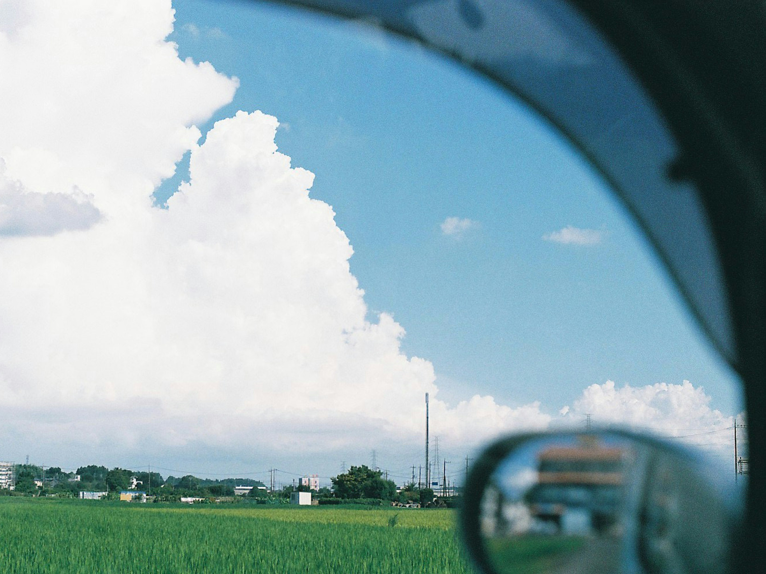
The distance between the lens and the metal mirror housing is 106.9cm.
